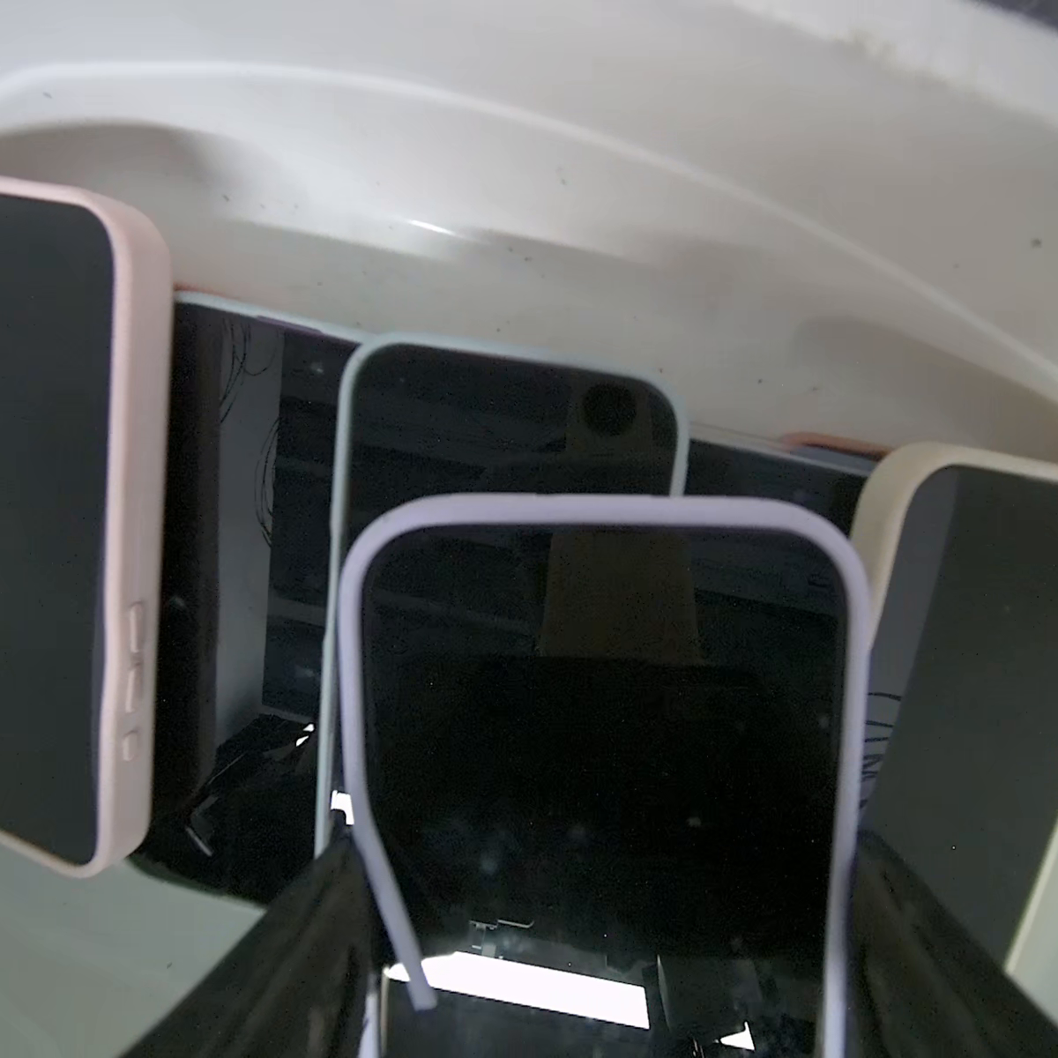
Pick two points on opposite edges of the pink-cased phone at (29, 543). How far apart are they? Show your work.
True size ~ 15.0 cm
Edges: (29, 182), (29, 854)
Size in pixels = 854 - 182 = 672 px
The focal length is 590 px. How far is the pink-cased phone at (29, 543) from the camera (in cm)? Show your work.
Depth = focal length * true size / size in pixels = 590 * 15.0 / 672 = 13.2 cm
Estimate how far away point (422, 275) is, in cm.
15.4
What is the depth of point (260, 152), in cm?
15.0
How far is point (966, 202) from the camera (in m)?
0.091
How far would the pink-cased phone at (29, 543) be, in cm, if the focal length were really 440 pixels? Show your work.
Depth = focal length * true size / size in pixels = 440 * 15.0 / 672 = 9.8 cm
